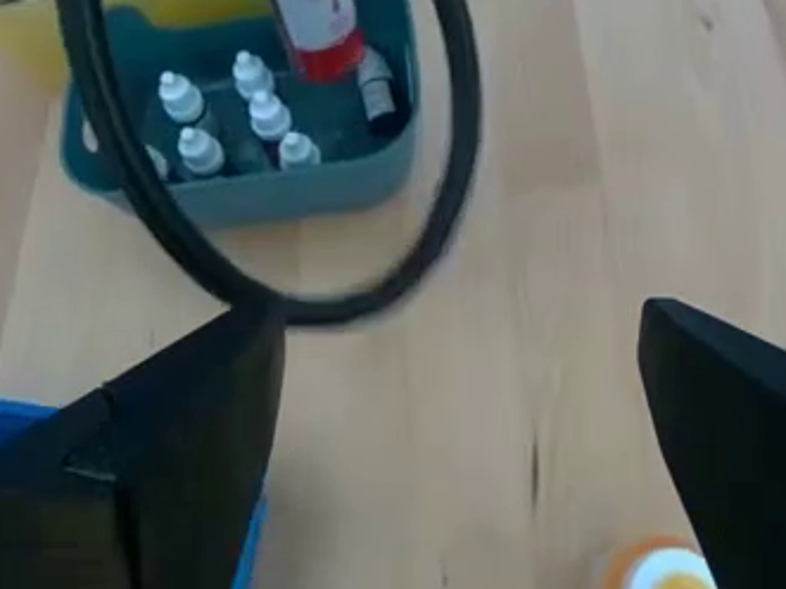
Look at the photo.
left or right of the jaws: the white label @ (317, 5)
left
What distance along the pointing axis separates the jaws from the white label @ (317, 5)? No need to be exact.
21 cm
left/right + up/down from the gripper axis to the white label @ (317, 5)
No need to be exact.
left by 4 cm and up by 2 cm
